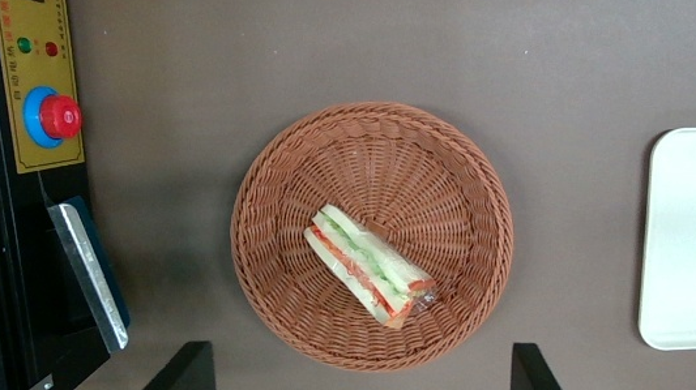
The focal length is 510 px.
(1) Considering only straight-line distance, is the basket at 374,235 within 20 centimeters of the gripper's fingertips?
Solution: No.
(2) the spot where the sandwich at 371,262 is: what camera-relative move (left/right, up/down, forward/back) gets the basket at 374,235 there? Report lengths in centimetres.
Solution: 0.0 centimeters to the left / 2.3 centimeters down / 3.5 centimeters back.
